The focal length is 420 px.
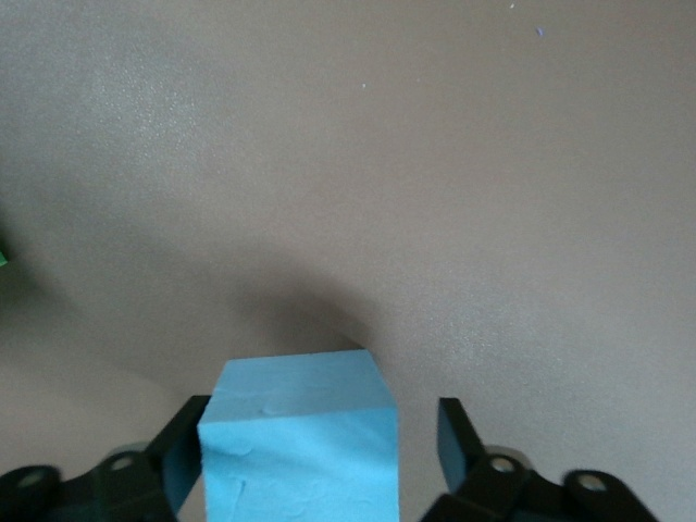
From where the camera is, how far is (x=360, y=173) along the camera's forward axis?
0.179m

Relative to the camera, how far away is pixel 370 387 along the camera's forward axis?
145 mm

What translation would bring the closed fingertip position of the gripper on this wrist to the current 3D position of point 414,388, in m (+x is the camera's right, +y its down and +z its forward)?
(0.039, -0.006, 0.029)

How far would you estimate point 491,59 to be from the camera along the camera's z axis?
0.180 metres

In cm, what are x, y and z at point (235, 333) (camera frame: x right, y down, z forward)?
(-5.0, 2.9, 18.1)

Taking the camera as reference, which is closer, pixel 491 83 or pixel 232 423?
pixel 232 423

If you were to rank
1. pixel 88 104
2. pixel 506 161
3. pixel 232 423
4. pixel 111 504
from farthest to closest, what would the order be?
pixel 506 161 → pixel 88 104 → pixel 232 423 → pixel 111 504

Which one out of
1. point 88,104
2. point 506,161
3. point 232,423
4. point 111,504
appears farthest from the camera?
point 506,161

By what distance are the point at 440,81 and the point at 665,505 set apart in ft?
0.790

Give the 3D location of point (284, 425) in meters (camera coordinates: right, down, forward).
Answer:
(-0.020, 0.048, 0.126)

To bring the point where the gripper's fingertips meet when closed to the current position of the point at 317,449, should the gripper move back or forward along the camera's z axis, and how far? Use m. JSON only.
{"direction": "back", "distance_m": 0.037}

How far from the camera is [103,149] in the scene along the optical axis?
0.166 metres

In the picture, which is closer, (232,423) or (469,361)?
(232,423)

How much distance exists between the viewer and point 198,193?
0.565ft

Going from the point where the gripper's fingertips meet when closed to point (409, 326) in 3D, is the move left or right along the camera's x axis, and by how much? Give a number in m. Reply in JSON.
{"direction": "right", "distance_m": 0.036}

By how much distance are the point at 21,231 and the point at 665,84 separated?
0.284 m

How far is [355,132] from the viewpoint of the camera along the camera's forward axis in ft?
0.580

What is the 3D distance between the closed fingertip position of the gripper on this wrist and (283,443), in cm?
4.0

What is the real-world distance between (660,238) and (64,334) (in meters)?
0.270

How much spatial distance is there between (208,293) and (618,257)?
188mm

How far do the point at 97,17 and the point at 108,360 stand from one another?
0.136 m

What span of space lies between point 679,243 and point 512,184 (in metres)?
0.090

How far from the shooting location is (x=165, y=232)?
0.173 m

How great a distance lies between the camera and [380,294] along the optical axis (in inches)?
7.33

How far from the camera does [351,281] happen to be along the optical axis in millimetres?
184

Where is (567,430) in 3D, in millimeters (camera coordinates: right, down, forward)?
(106, 81, 205)

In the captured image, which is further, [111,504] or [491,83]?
[491,83]
